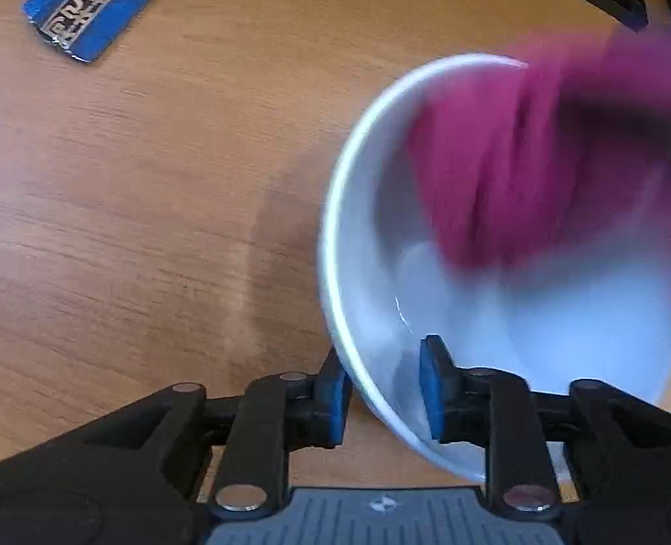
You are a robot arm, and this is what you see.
[request] What depth does the camera see the wooden desk located at 76,207 at?
(A) 18.5 centimetres
(B) 10.2 centimetres
[reply] A
[request] please estimate depth for the point at 170,357
(A) 36.3 centimetres
(B) 18.2 centimetres
[reply] B
[request] From this vantage point, how far off is the point at 658,453?
(A) 37.2 centimetres
(B) 11.2 centimetres
(C) 20.5 centimetres
(D) 6.2 centimetres
[reply] D
[request] Where along the depth axis is the point at 183,97, counting from the camera?
(A) 11.9 centimetres
(B) 20.0 centimetres
[reply] B
[request] Tell me how far into the scene the point at 360,45 sits, measured from the camera.
(A) 22.0 centimetres
(B) 5.0 centimetres
(C) 8.2 centimetres
(D) 13.4 centimetres
[reply] A
[request] Estimate the distance from the camera to the point at 531,470.
(A) 24.5 centimetres
(B) 47.3 centimetres
(C) 6.6 centimetres
(D) 12.7 centimetres
[reply] C
[request] Need depth of the point at 119,419 from the camera.
(A) 53.9 centimetres
(B) 15.6 centimetres
(C) 29.0 centimetres
(D) 8.4 centimetres
[reply] D
